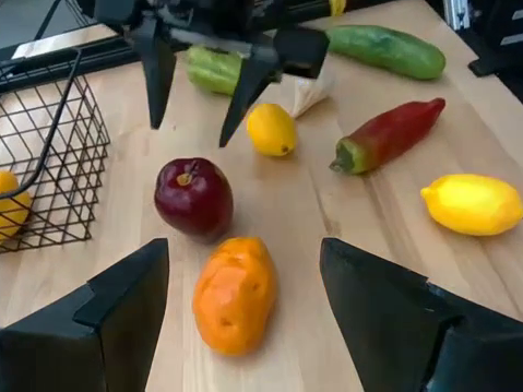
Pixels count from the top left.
Would cropping away the left half of this picture keep the pepper @ column 389, row 134 in view? -> yes
Suppose a robot labels objects in order along a horizontal pass, and the lemon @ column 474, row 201 gets an earlier label than the pepper @ column 389, row 134. Did it start at the right or left? -> right
If the picture were mirrored horizontally, on which side of the apple would the lemon show up, left or right? -> left
